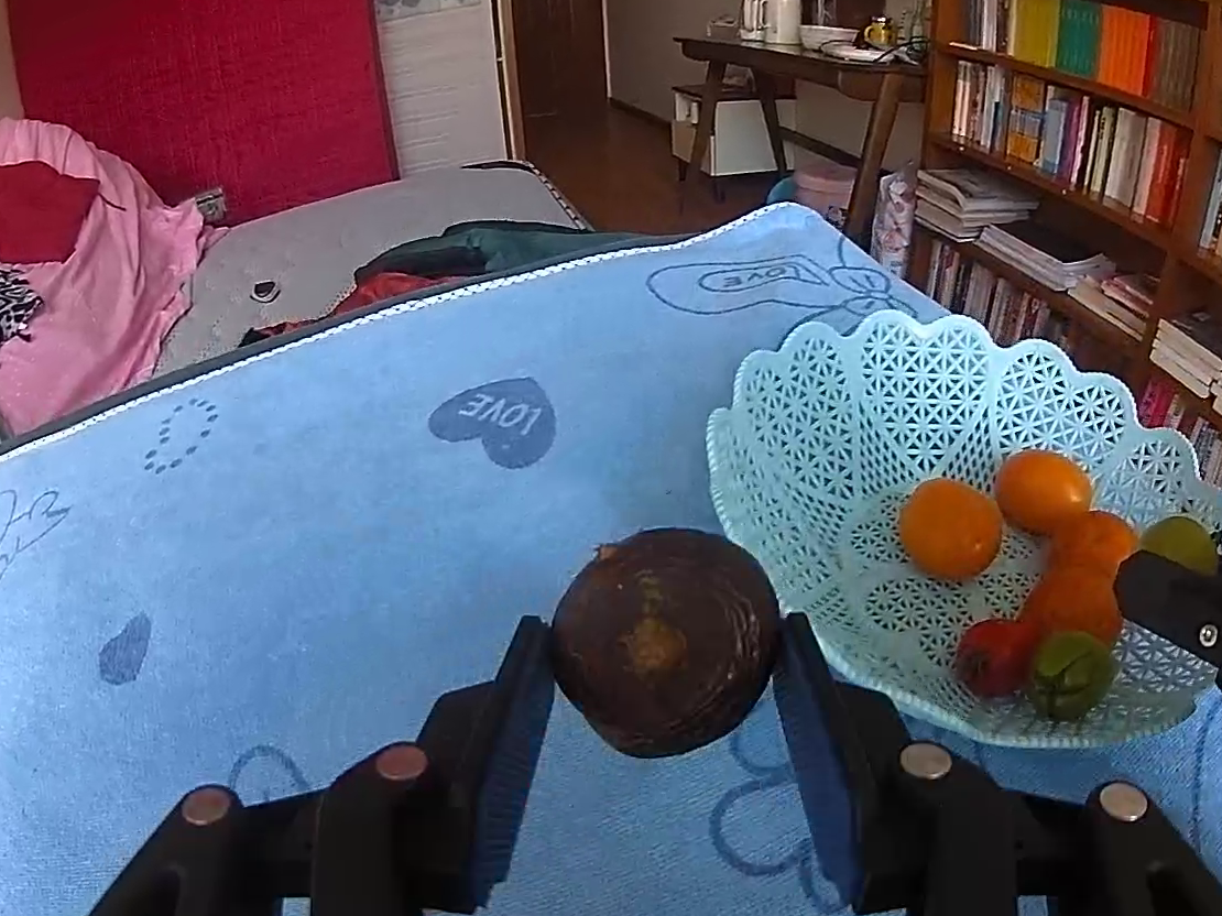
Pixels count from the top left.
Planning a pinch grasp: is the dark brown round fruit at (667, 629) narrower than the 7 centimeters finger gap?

Yes.

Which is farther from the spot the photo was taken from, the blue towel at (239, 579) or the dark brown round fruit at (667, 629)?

The blue towel.

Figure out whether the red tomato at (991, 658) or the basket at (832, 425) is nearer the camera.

The red tomato.

